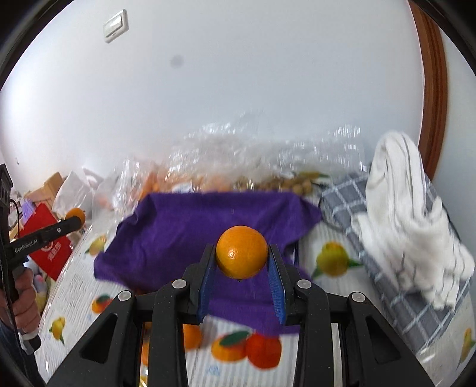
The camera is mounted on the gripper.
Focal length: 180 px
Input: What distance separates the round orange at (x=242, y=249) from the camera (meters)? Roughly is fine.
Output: approx. 0.11 meters
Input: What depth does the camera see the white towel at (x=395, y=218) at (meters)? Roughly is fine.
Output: approx. 0.18 meters
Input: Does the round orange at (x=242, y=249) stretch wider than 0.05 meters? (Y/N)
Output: N
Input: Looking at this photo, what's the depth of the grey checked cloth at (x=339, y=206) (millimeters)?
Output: approx. 271 millimeters
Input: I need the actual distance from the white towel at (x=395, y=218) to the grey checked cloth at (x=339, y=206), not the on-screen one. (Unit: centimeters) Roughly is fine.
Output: approx. 10 centimeters
